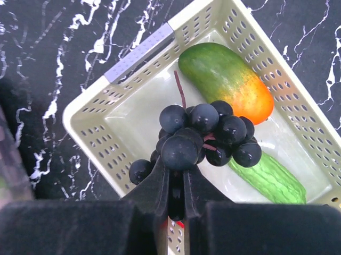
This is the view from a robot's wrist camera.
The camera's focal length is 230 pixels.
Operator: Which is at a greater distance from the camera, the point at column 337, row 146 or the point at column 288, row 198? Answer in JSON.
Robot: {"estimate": "point at column 288, row 198"}
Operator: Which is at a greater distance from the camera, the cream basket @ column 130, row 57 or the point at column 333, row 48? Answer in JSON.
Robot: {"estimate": "point at column 333, row 48"}
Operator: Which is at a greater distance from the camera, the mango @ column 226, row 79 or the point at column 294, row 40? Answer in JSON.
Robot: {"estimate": "point at column 294, row 40"}
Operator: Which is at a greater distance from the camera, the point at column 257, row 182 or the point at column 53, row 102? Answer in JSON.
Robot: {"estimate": "point at column 53, row 102"}
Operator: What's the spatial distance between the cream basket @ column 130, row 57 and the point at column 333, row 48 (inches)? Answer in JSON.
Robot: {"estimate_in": 10.1}
